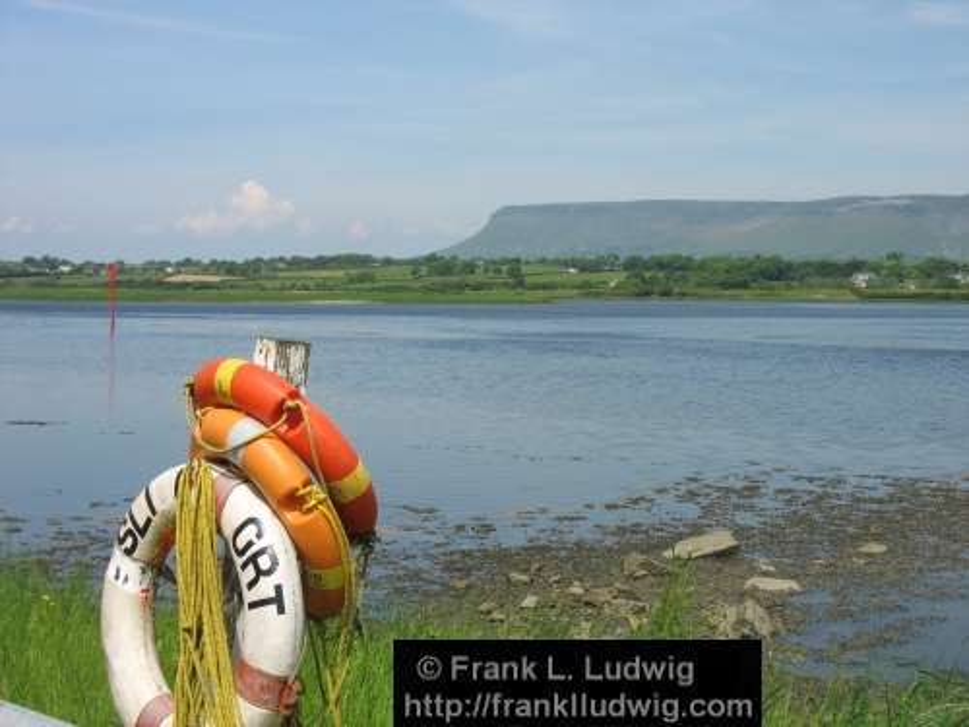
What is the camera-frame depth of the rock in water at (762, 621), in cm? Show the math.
Opposite edges: (743, 603), (775, 636)
Actual span across the view: about 36.4 cm
Span in pixels = sqrt((775 - 743)^2 + (636 - 603)^2) = 46 px
Focal length: about 1380 px
Distance from the camera = focal length * actual span / span in pixels = 1380 * 36.4 / 46 = 1092.0 cm
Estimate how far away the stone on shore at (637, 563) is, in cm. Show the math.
Opposite edges: (622, 565), (655, 565)
Actual span across the view: about 30.4 cm
Span in pixels = 655 - 622 = 33 px
Distance from the camera = focal length * actual span / span in pixels = 1380 * 30.4 / 33 = 1271.3 cm
